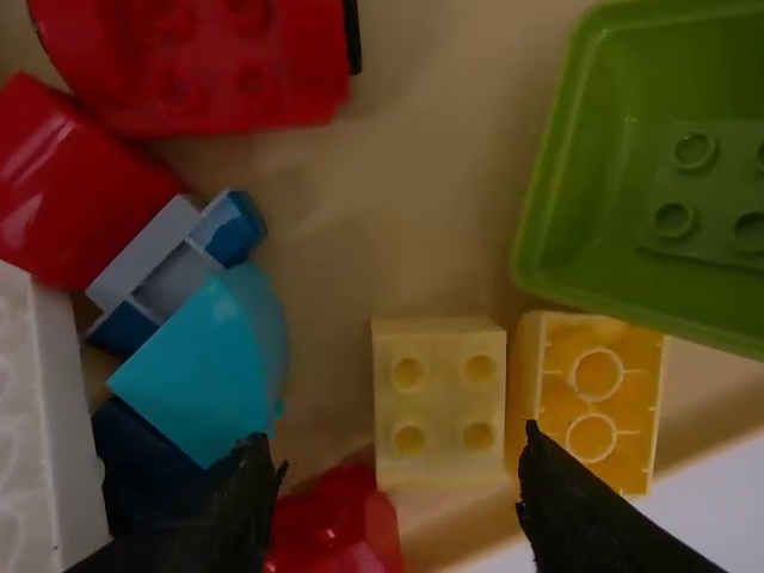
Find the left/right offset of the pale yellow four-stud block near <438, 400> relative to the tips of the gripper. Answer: Right 0.4 inches
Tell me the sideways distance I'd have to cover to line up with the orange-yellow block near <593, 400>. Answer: Right 1.9 inches
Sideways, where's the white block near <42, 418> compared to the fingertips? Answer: Left 2.6 inches
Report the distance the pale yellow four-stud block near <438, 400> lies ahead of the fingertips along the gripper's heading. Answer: About 0.8 inches
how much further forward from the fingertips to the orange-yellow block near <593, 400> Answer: About 0.8 inches
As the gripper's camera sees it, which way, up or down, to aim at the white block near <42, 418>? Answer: Up
